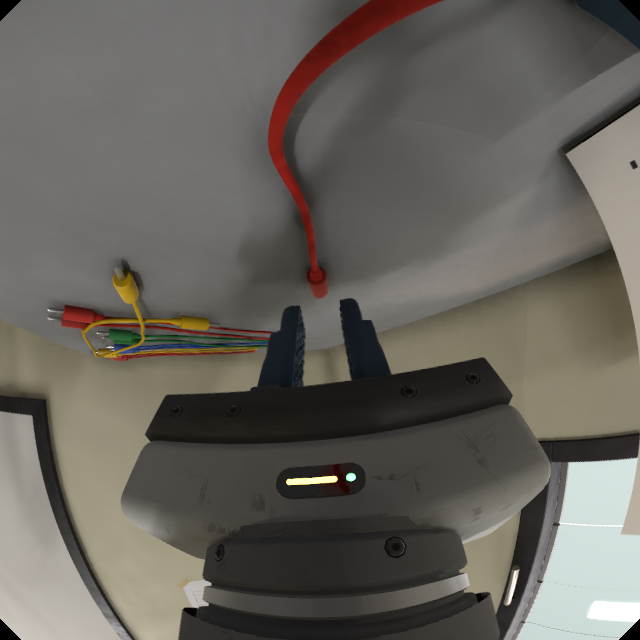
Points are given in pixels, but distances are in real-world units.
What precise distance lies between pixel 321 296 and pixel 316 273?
35 mm

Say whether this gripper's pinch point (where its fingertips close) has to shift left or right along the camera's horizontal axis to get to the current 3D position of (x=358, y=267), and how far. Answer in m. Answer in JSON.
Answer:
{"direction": "right", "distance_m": 0.025}

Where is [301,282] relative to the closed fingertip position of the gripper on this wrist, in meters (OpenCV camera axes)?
(-0.014, -0.025, 0.025)

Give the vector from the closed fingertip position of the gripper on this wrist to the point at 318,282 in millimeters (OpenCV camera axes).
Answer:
(-2, -21, -2)

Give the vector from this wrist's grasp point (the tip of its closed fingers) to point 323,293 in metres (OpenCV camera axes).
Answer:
(0.001, -0.016, 0.018)

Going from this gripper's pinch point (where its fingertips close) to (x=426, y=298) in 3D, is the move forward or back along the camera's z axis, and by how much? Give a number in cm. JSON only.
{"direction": "forward", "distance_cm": 11.1}

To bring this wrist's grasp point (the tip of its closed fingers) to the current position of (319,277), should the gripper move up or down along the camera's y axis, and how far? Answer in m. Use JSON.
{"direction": "up", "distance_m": 0.024}

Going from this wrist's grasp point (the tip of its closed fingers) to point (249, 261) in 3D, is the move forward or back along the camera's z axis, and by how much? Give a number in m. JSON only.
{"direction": "back", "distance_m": 0.020}

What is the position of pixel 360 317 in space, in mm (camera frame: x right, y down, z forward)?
(21, -1, 137)

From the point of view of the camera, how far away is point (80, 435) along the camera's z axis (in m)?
0.38

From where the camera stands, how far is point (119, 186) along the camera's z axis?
0.07 metres

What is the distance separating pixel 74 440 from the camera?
36.6cm

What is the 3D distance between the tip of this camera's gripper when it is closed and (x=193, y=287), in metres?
0.09

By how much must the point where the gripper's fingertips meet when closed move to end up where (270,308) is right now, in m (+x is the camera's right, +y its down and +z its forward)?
(-0.048, -0.009, 0.082)

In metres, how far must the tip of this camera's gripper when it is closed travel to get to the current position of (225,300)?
0.09

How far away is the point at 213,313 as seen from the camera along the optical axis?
0.781 feet

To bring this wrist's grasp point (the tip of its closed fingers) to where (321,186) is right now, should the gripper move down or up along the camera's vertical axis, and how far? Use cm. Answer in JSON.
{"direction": "up", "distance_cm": 4.7}

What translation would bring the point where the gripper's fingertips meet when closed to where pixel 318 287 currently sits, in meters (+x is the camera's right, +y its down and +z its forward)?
(-0.002, -0.018, 0.003)
